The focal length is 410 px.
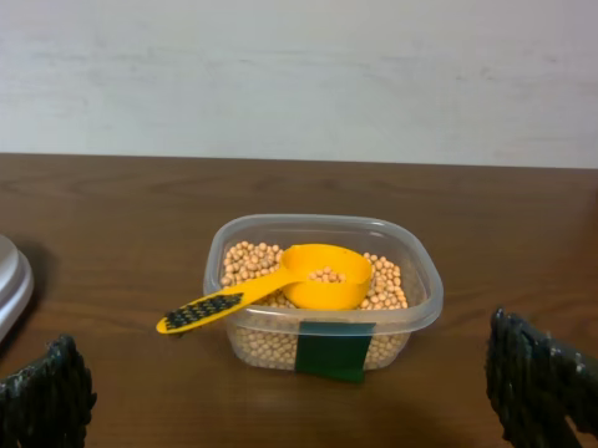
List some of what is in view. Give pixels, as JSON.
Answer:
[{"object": "clear tub", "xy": [274, 320]}]

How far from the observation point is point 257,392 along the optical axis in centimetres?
27.6

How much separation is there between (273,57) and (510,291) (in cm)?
40.1

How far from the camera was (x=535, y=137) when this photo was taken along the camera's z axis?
25.12 inches

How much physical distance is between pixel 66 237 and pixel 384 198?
1.251 ft

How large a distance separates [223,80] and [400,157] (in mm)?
290

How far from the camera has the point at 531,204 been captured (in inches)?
21.69

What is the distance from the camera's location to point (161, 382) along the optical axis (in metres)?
0.28

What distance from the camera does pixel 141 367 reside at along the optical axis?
28.3 cm

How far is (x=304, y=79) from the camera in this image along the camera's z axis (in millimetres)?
562

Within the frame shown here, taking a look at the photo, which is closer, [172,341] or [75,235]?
[172,341]

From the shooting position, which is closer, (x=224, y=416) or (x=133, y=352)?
(x=224, y=416)

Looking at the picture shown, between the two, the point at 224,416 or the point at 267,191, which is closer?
the point at 224,416

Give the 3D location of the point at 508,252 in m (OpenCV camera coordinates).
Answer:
(0.225, 0.030, 0.449)

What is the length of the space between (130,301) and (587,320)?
0.40m

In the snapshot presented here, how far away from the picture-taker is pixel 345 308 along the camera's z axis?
270 mm

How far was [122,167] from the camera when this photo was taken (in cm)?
55.9

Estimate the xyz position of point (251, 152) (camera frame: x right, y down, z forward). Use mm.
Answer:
(-73, -109, 610)
